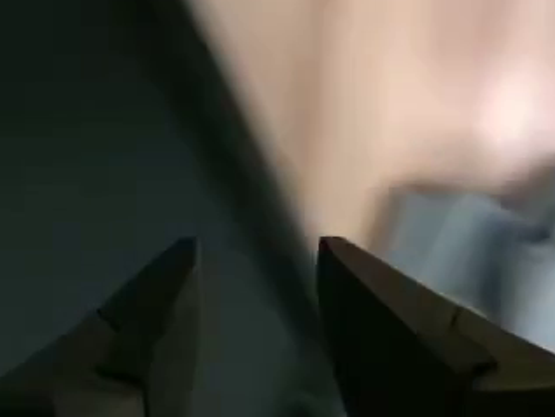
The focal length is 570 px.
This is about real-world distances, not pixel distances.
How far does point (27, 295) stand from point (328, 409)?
15.6cm

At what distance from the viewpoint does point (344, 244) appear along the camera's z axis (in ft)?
0.344

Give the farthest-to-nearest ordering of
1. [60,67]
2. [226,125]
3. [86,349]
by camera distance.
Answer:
1. [226,125]
2. [60,67]
3. [86,349]

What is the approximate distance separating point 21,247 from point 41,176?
1.03 inches

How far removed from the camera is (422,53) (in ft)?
0.886

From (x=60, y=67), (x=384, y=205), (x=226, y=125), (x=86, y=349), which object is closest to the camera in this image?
(x=86, y=349)

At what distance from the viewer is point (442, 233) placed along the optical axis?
0.284 metres

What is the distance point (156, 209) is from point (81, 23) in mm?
72

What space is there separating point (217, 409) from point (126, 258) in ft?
0.278

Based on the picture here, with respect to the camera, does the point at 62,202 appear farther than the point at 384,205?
No

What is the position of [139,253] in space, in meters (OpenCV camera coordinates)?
(-0.053, 0.017, 0.214)

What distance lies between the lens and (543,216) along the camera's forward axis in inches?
11.81

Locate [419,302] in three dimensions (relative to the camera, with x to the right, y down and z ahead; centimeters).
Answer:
(1.9, 1.3, 8.2)

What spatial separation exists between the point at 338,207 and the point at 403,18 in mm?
91

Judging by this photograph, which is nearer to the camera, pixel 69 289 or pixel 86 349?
pixel 86 349

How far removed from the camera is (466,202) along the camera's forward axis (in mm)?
283

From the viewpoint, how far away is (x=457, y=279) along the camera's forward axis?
302 mm

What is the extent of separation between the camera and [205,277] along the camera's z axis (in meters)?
0.231

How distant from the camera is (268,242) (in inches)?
9.10

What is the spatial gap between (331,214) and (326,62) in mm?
69

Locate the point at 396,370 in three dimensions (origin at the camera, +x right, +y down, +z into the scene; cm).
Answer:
(1.5, 2.1, 7.7)

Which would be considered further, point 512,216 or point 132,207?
point 512,216

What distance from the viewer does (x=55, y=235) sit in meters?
0.197
